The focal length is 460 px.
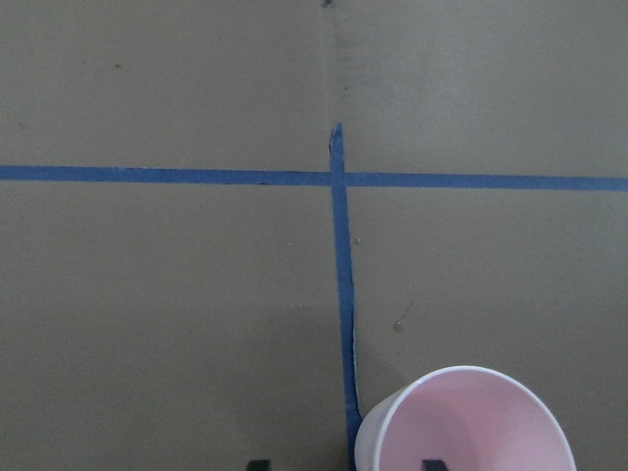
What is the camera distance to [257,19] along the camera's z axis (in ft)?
1.071

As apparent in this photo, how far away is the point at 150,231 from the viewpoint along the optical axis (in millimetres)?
265

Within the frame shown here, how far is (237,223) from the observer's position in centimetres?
27.3

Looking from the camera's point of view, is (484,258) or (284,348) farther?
(484,258)

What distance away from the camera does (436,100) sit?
32.2 cm

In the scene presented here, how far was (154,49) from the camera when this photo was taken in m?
0.307

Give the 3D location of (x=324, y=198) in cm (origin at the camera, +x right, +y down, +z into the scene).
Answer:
(0.6, -2.5, 28.5)

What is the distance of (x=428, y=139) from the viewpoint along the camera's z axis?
1.016 ft

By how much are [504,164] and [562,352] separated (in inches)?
4.96

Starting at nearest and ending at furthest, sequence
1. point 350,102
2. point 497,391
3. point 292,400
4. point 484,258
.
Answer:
point 497,391
point 292,400
point 484,258
point 350,102

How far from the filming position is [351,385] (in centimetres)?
24.9

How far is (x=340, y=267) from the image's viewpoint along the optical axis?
0.271m

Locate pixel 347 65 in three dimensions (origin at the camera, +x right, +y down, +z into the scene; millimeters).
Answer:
(24, -122, 322)

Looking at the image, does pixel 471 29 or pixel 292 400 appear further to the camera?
pixel 471 29

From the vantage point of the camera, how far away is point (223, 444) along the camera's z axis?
0.232 meters

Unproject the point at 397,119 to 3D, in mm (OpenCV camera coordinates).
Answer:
(57, -81, 312)

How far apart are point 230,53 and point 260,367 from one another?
210mm

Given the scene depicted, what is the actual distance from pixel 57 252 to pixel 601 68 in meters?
0.403

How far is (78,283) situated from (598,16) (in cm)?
43.4

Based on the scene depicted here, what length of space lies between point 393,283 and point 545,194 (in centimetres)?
12.6

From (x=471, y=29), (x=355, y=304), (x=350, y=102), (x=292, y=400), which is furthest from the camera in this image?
(x=471, y=29)

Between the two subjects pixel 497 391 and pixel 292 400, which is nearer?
pixel 497 391

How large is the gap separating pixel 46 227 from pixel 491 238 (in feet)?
0.872
